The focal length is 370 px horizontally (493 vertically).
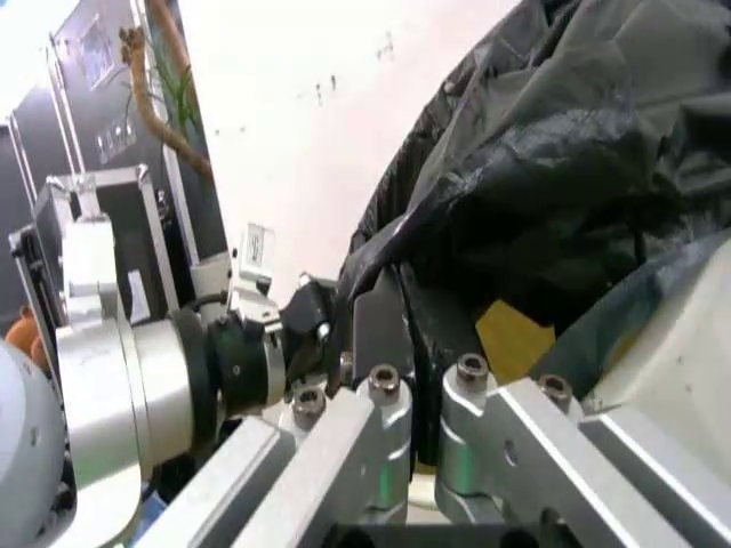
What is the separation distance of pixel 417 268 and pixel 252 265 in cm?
16.8

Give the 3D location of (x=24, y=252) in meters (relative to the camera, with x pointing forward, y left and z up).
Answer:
(1.608, 1.470, 0.076)

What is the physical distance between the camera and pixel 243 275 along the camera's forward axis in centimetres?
27.1

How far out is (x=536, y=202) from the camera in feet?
0.416

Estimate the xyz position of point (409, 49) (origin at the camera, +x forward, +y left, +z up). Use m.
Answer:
(0.497, -0.066, 0.228)

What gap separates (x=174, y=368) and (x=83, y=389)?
42 mm

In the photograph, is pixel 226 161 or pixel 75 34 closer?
pixel 226 161

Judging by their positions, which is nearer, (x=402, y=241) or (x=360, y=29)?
(x=402, y=241)

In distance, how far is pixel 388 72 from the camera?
518mm

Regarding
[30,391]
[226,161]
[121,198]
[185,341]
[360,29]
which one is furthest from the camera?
[121,198]

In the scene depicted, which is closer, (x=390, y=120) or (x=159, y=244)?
(x=390, y=120)

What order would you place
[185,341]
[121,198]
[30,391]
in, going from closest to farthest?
[185,341] < [30,391] < [121,198]

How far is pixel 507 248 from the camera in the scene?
0.137m

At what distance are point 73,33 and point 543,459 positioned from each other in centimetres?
225.4

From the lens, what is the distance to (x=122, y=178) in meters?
1.096

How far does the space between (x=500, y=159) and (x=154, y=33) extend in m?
1.545

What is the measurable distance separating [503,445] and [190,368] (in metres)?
0.186

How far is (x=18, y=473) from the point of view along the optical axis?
0.279m

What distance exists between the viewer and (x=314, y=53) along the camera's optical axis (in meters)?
0.579

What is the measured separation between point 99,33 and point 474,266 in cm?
197.0

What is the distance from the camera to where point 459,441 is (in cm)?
9.3

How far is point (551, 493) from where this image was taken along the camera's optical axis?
0.068 meters

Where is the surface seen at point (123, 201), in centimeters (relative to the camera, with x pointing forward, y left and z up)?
(109.3, 70.2, 16.6)
